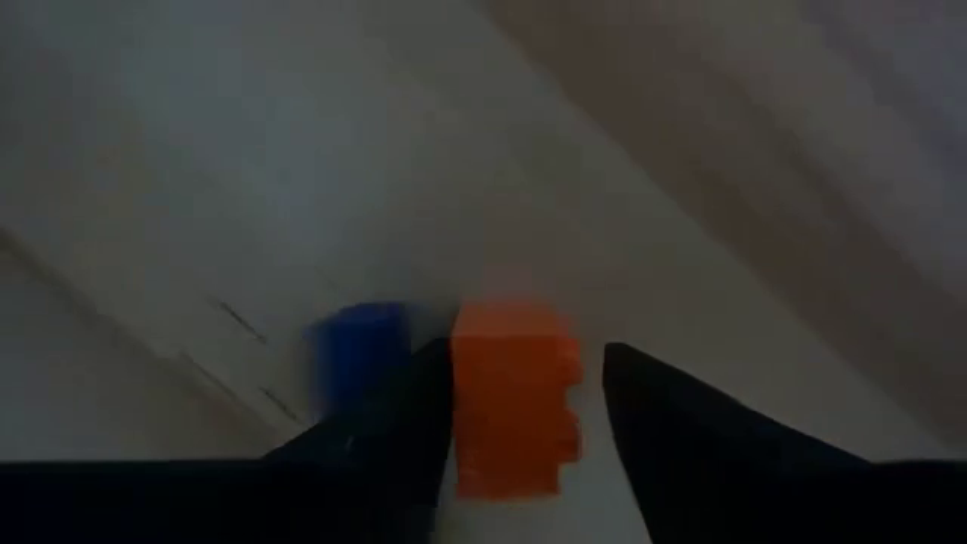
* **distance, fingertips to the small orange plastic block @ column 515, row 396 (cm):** 3
